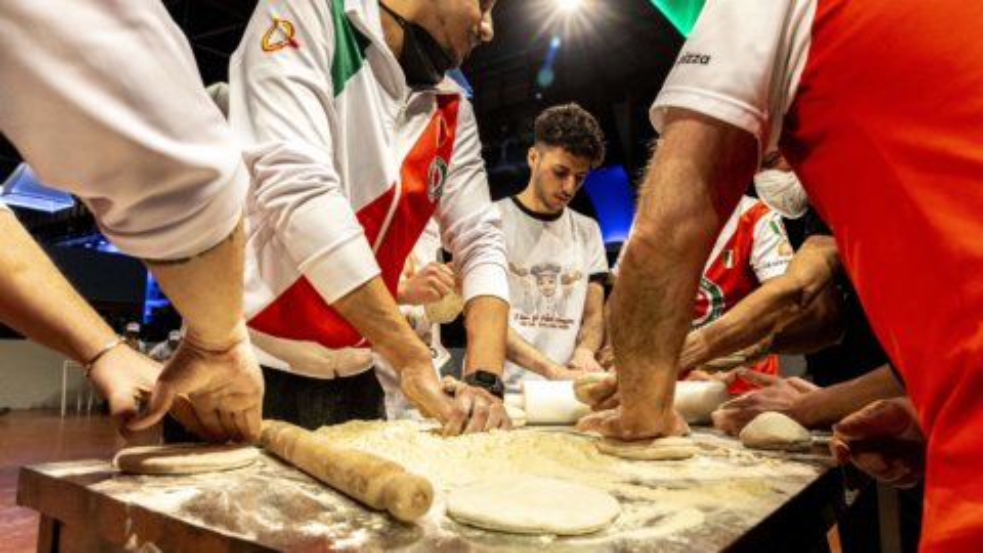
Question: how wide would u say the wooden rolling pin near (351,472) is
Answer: 51 millimeters, roughly.

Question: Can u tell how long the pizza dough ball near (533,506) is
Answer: 190 millimeters end to end.

